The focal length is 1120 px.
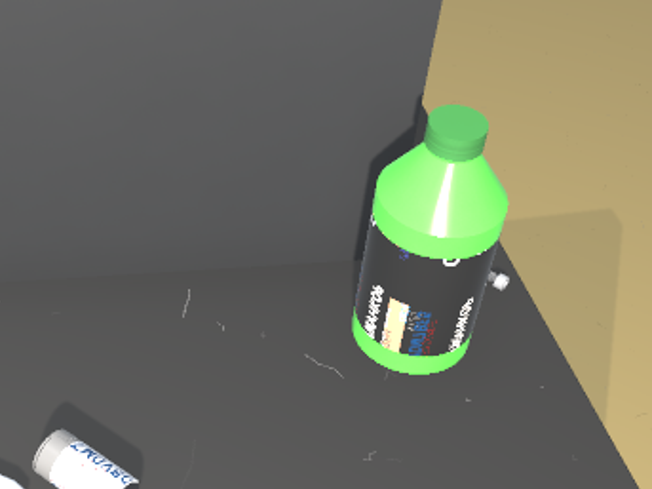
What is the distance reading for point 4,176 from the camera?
60.9 centimetres

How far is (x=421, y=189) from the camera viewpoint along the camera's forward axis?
0.574 meters

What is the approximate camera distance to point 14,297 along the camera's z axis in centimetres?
65.4

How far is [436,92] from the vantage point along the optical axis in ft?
7.171

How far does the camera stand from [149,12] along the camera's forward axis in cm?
55.9

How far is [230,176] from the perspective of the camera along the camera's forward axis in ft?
2.107

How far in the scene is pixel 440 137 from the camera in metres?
0.560

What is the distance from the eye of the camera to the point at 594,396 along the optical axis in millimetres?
1655

